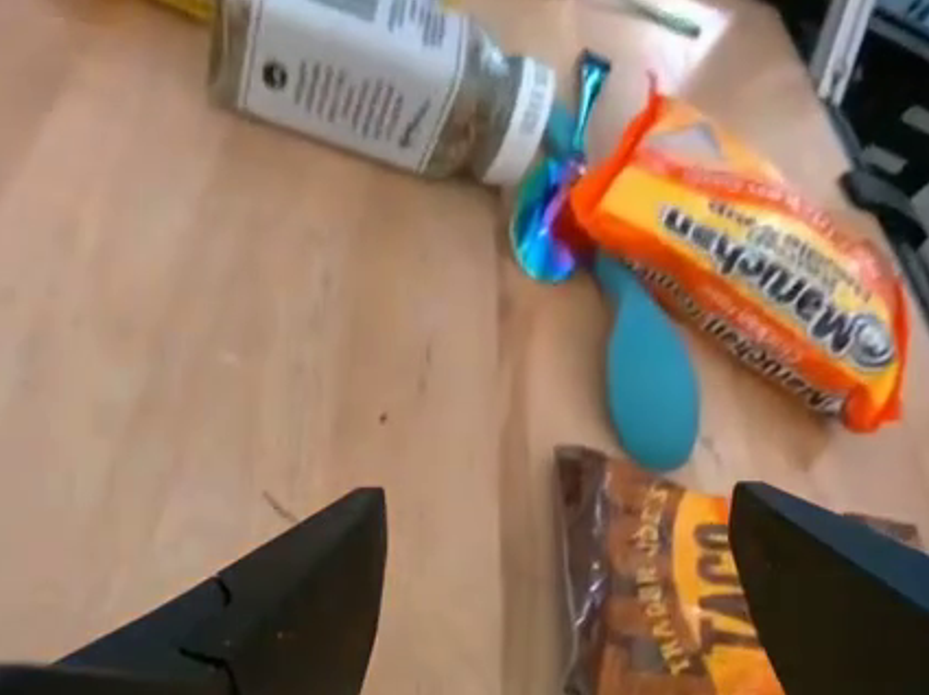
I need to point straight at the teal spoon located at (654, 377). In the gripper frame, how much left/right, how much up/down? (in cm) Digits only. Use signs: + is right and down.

+4.3, +2.1

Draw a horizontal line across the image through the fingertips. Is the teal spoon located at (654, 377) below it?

no

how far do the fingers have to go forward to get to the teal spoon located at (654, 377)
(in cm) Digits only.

11.8

